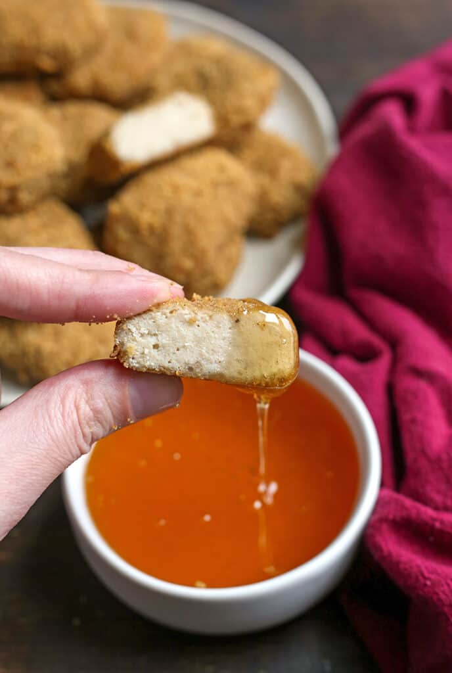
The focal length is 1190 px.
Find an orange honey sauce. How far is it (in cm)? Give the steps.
Pixel: (221, 488)
Opposite edges: (89, 509), (358, 463)
Span in pixels = sqrt((358 - 89)^2 + (509 - 463)^2) = 273 px
Real span ≈ 8.5 cm
Distance from the camera = focal length * real span / span in pixels = 1190 * 8.5 / 273 = 37.1 cm
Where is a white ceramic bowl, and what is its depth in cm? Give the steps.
Pixel: (251, 595)
Opposite edges: (124, 601), (380, 472)
Span in pixels = sqrt((380 - 124)^2 + (601 - 472)^2) = 287 px
Real span ≈ 8.4 cm
Distance from the camera = focal length * real span / span in pixels = 1190 * 8.4 / 287 = 34.8 cm
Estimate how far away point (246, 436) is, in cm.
38.1
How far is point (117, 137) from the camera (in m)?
0.439
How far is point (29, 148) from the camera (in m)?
0.433
